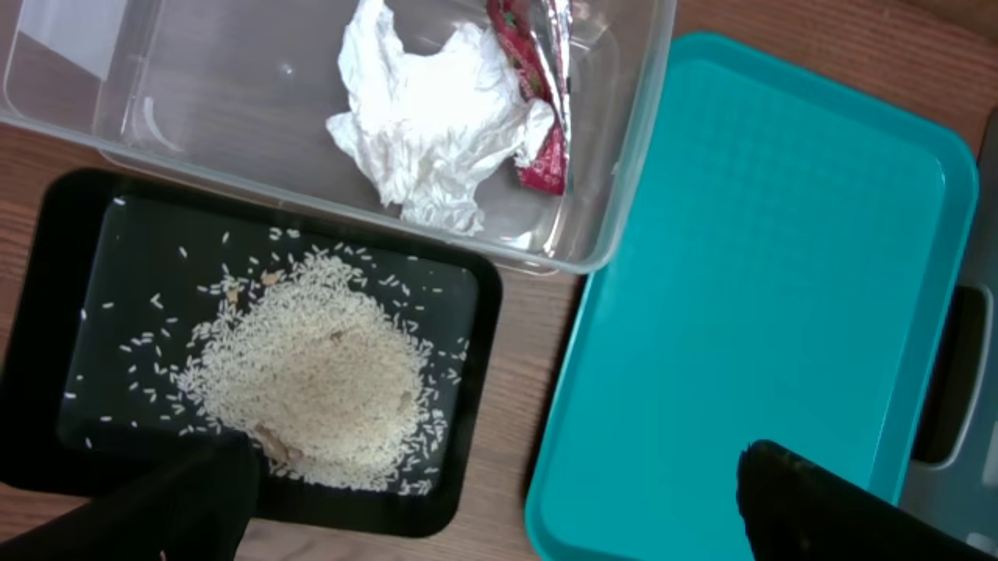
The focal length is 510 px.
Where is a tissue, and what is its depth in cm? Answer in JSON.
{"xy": [442, 119], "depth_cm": 32.8}
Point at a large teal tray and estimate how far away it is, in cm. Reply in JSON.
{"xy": [767, 298], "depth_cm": 40.2}
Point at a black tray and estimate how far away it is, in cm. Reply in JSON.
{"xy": [105, 251], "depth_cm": 32.2}
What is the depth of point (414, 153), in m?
0.325
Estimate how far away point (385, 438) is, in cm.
35.3
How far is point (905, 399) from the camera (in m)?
0.418
